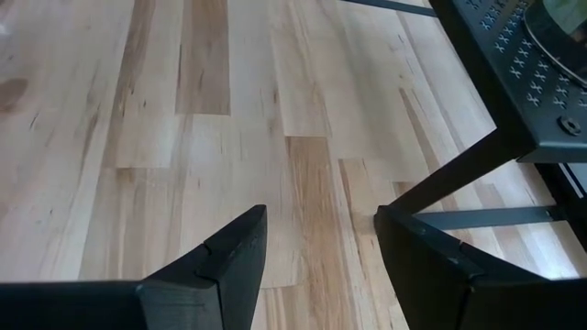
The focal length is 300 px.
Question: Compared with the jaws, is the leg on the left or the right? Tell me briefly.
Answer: Right!

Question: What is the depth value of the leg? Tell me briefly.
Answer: Roughly 5.2 inches from the viewpoint.

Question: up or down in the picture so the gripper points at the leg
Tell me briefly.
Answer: Go up.

